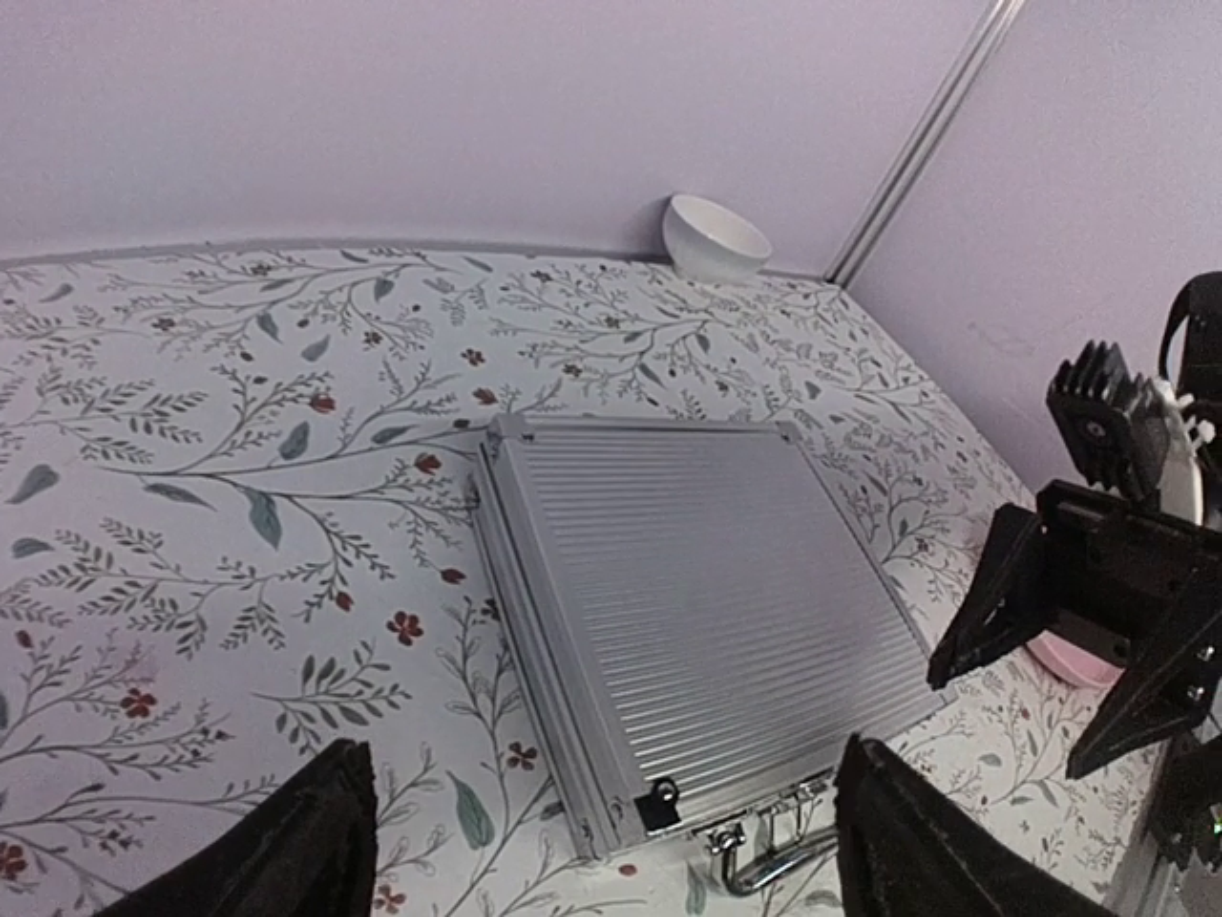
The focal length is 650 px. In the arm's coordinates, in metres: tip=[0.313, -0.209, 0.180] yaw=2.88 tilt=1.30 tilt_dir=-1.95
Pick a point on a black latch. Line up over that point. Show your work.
Black latch: pixel (659, 803)
Going straight down, the gripper lands at: (429, 897)
Offset right in the picture ≈ 0.067 m
Offset up in the picture ≈ 0.033 m
Picture right, in the arm's axes = (cos(yaw), sin(yaw)) = (cos(2.88), sin(2.88)) = (-0.966, 0.259)
Picture up, in the arm's axes = (-sin(yaw), cos(yaw)) = (-0.259, -0.966)
Move = offset right · picture right + offset up · picture up = 0.067 · (-0.966, 0.259) + 0.033 · (-0.259, -0.966) = (-0.073, -0.015) m
New position = tip + move = (0.313, -0.209) + (-0.073, -0.015) = (0.240, -0.224) m
Length of the move = √((-0.073)² + (-0.015)²) = 0.075 m
Already lined up (within 0.02 m)? 0.075 ≥ 0.02, so no
